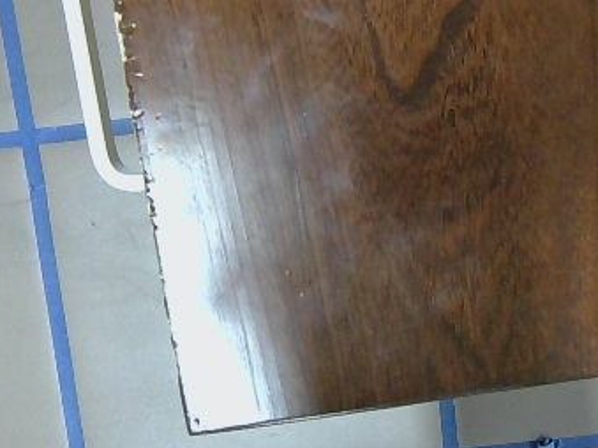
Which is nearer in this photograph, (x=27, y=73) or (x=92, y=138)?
(x=92, y=138)

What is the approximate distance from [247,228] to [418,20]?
9.9cm

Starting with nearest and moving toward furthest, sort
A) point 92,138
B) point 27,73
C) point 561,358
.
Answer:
point 561,358 < point 92,138 < point 27,73

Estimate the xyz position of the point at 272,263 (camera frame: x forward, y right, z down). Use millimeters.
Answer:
(309, -10, 15)

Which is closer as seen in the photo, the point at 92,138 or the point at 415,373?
the point at 415,373

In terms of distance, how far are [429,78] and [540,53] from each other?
4.1 cm

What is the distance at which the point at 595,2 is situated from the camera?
28.2 centimetres

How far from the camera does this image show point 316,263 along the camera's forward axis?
308 millimetres

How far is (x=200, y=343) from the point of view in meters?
0.317

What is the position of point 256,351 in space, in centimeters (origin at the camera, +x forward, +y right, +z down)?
(31.6, -1.6, 4.8)

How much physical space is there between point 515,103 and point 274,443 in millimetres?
330

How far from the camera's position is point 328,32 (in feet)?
0.955

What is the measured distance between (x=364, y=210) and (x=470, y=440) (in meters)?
0.289

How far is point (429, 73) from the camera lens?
29.1 cm

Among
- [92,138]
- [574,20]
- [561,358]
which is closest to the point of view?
[574,20]

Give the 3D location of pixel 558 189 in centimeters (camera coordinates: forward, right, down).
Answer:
(29.6, 9.6, -1.3)

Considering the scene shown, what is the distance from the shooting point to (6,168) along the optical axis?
1.729 ft

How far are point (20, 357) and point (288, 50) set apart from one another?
1.118 feet

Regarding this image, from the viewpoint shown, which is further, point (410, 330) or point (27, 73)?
point (27, 73)

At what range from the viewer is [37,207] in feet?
1.739

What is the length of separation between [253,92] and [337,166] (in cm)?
4.1

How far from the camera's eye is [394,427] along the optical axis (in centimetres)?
53.9

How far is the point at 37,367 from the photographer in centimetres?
54.9
